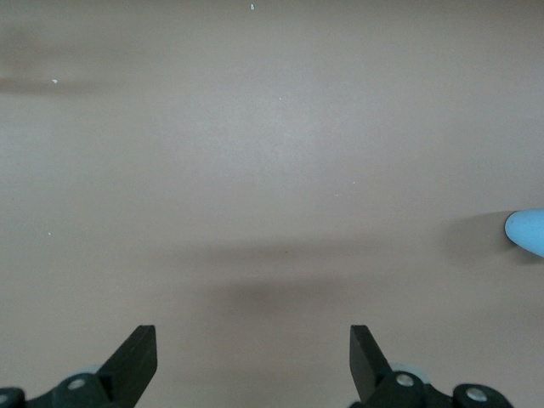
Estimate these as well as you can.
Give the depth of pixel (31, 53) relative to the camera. Estimated at 507 millimeters.
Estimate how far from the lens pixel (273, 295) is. Its depth is about 540 millimeters.
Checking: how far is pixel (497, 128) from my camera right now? It's 513 millimeters away.
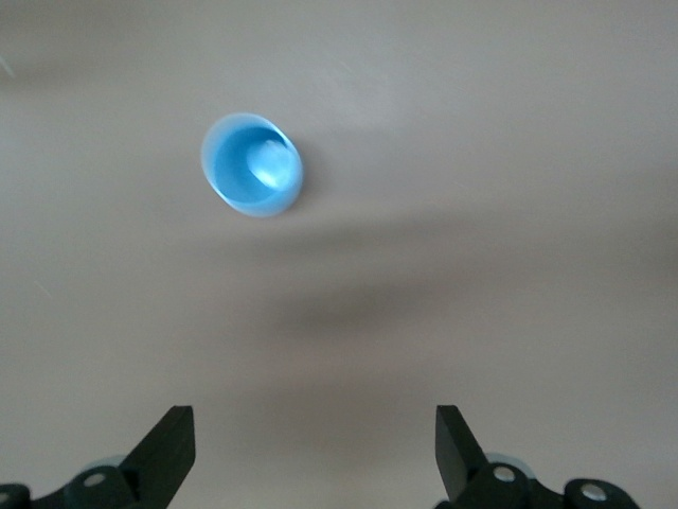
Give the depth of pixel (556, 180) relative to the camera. Estimated at 438 millimeters.
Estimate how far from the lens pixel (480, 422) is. Its depth is about 496 millimeters.
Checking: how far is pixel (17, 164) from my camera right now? It's 446 millimeters away.
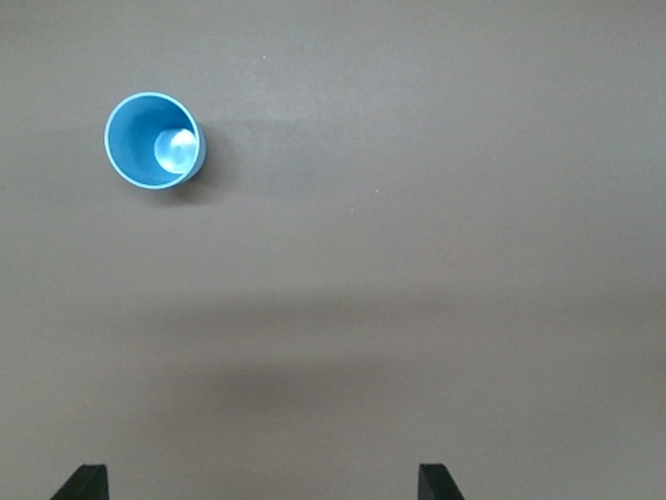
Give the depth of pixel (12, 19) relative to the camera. Estimated at 503 millimeters.
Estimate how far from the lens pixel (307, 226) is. Its depth is about 553 millimeters.
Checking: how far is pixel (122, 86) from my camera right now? It's 519 millimeters away.
